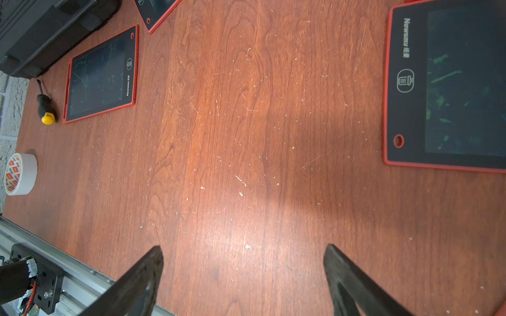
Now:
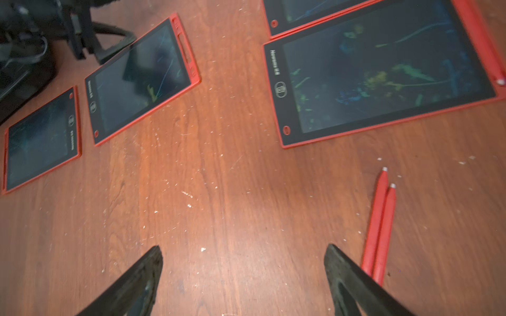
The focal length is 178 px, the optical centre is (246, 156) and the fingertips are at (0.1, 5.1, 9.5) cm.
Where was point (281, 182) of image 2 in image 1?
[369, 205]
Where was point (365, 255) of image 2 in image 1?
out of view
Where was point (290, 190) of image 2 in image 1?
[380, 220]
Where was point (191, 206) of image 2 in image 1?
[243, 195]
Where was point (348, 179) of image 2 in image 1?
[481, 236]
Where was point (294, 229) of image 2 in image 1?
[372, 270]
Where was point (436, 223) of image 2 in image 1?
out of view
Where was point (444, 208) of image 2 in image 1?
out of view
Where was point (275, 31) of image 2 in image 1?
out of view
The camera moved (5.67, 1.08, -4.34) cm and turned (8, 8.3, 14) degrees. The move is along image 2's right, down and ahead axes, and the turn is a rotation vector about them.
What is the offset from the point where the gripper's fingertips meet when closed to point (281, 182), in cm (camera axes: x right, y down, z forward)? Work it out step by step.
In image 1: (369, 205)
Lens distortion: small
Without the rotation = (369, 205) rotated by (-8, -8.3, -14) degrees = (348, 200)
Parallax in x = 348 - 281 = 67 px
Pixels from centre = 348 - 246 = 102 px
Depth = (focal length · move right - pixels from centre · move ahead) / parallax = (178 · 5.67 - 102 · (-4.34)) / 67 = (1009.26 - (-442.68)) / 67 = 1451.94 / 67 = 21.7 cm
Right of the camera ≈ 4.3 cm
Down from the camera ≈ 2.9 cm
Offset = (right, down, depth) - fingertips = (4.3, 2.9, 21.7) - (0.1, 5.1, 9.5) = (4.2, -2.2, 12.2) cm
Between the fingers? no
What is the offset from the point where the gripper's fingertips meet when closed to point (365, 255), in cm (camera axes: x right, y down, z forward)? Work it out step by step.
In image 1: out of view, so can't triangulate
Estimated depth ≈ 17.9 cm
Right of the camera ≈ 12.1 cm
Down from the camera ≈ 9.4 cm
Offset = (right, down, depth) - fingertips = (12.1, 9.4, 17.9) - (0.1, 5.1, 9.5) = (12.0, 4.3, 8.4) cm
Between the fingers? no
